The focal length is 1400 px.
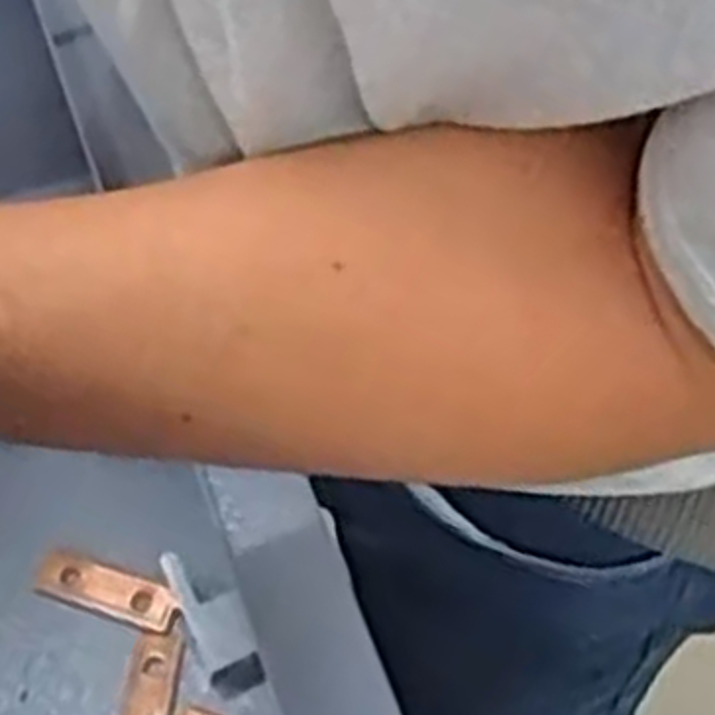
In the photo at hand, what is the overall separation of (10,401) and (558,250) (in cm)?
12.1

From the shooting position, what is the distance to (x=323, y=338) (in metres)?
0.298

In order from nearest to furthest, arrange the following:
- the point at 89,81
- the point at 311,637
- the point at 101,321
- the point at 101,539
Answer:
the point at 101,321 < the point at 311,637 < the point at 89,81 < the point at 101,539

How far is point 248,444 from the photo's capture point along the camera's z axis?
12.14 inches

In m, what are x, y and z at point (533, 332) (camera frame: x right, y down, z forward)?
(0.037, -0.005, 0.301)

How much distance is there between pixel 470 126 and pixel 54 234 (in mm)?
97

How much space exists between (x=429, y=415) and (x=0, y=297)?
0.305 ft

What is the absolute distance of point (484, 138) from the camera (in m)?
0.314

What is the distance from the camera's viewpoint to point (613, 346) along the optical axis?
301mm

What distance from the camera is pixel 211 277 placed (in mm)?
295

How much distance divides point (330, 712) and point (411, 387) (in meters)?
0.163

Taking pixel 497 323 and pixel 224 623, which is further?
pixel 224 623

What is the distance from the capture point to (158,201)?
0.987ft

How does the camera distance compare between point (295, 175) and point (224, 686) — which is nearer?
point (295, 175)

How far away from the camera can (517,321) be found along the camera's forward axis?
0.300 metres

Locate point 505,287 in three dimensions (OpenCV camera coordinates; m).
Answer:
(0.031, -0.015, 0.300)

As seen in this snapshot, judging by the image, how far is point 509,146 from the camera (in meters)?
0.313

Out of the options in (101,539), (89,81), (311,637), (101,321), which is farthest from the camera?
(101,539)

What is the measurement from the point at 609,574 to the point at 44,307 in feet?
0.968

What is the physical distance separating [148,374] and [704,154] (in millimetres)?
121

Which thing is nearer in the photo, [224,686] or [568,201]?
[568,201]

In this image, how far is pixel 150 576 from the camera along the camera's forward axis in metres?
0.599

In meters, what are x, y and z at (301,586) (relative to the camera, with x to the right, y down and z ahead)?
(-0.018, 0.071, 0.449)
